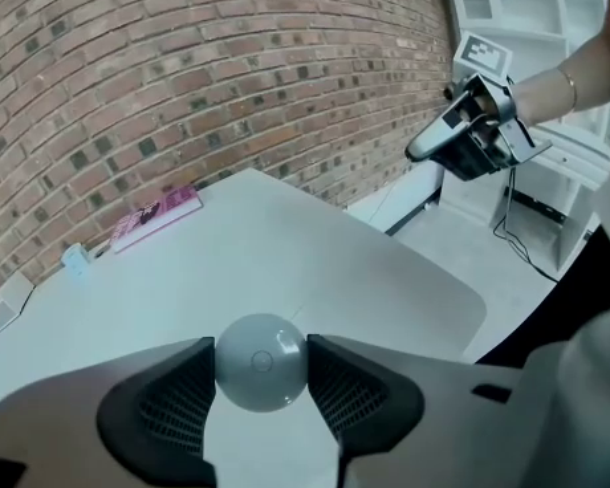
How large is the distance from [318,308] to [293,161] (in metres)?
0.61

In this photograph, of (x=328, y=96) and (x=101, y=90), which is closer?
(x=101, y=90)

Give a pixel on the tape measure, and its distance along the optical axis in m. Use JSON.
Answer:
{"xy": [261, 361], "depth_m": 0.088}

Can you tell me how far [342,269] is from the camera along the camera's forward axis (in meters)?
0.23

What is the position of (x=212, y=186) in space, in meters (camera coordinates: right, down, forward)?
(-0.252, -0.164, 0.503)

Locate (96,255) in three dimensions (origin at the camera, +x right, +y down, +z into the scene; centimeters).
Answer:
(-52.1, 3.2, 33.6)

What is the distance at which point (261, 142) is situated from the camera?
0.58 meters

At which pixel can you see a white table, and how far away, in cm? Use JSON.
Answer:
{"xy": [275, 252], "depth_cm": 26.4}

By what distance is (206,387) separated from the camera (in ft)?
0.23

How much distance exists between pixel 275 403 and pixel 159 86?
63.3 cm

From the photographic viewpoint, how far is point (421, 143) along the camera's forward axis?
214 millimetres

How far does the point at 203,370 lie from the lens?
70 mm

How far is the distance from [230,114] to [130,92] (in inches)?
10.87

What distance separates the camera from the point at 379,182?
1.08 metres

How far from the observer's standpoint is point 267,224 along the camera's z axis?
0.32m

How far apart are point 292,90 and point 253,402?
2.462 feet

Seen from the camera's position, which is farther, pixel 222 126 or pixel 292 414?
pixel 222 126

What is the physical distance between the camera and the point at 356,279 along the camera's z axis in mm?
217

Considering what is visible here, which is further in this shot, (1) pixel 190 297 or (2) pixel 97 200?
(2) pixel 97 200
